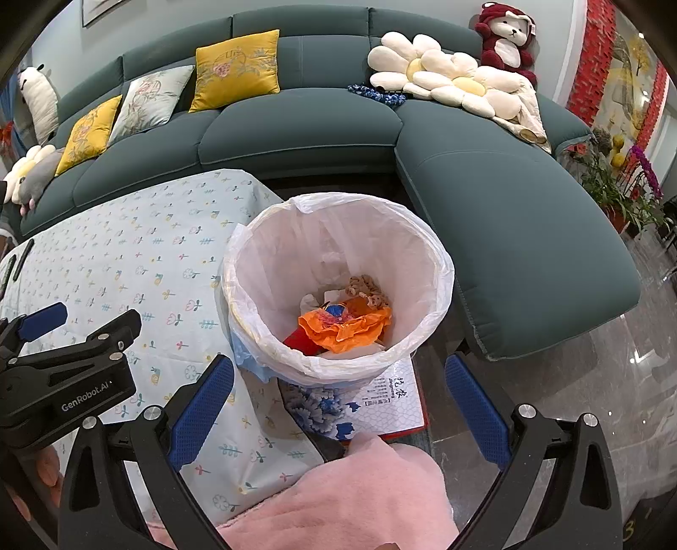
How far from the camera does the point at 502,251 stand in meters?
0.425

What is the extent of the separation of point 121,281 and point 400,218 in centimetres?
41.8

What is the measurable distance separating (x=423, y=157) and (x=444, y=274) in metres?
0.497

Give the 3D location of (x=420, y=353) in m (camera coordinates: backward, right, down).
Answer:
(-0.720, 0.232, 0.199)

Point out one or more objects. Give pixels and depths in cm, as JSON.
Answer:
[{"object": "trash bin", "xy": [339, 229], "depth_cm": 38.0}, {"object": "collected trash", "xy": [345, 328], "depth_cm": 34.3}, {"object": "teal sofa", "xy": [508, 203], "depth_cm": 48.1}, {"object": "blue-and-white printed box", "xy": [372, 406], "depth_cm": 43.6}, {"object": "pink sleeve", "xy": [360, 499], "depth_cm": 13.7}]

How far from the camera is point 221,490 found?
165 millimetres

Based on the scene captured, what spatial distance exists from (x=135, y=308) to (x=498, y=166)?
831mm

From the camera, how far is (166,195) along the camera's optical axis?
1.338ft

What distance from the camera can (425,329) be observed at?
231mm

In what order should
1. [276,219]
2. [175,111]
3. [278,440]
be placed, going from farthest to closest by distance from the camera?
[175,111]
[276,219]
[278,440]

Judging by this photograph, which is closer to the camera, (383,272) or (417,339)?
(417,339)

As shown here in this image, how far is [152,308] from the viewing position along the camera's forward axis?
27.0 cm

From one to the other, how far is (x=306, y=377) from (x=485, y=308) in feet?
1.122

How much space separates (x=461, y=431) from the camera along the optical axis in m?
0.584

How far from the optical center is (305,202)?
33.9 cm

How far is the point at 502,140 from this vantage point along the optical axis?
660mm

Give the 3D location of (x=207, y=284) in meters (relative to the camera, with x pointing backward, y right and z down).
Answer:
(-0.290, -0.160, 0.000)

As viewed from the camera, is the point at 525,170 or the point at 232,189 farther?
the point at 525,170
